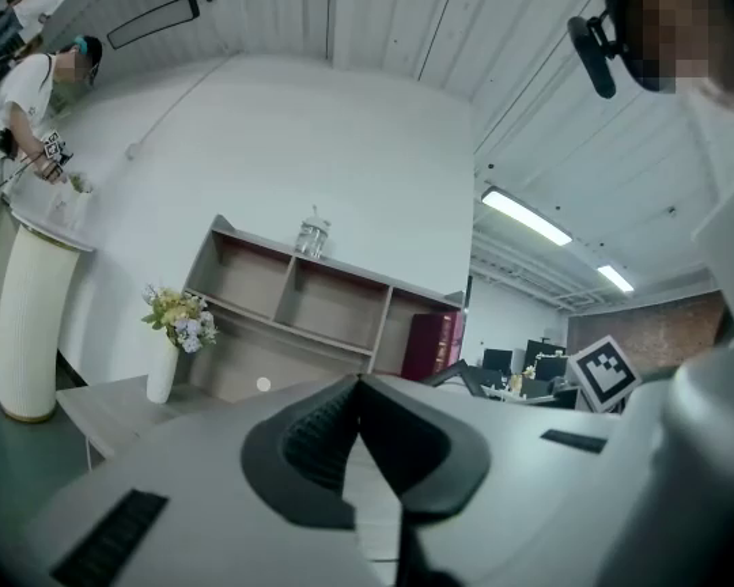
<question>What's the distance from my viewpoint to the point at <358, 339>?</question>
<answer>The camera is 71.1 cm from the point at <358, 339>.</answer>
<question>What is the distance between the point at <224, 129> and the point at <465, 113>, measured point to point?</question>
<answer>Just about 154.7 cm.</answer>
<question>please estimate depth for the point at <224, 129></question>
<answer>73.8 cm, roughly.</answer>
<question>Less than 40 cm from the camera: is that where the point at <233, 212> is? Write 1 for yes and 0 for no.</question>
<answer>0</answer>
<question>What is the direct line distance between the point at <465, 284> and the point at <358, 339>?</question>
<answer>The distance is about 49.6 cm.</answer>
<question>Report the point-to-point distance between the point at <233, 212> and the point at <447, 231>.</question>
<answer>~91.4 cm</answer>
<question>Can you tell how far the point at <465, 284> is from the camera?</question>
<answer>Roughly 82.2 cm from the viewpoint.</answer>
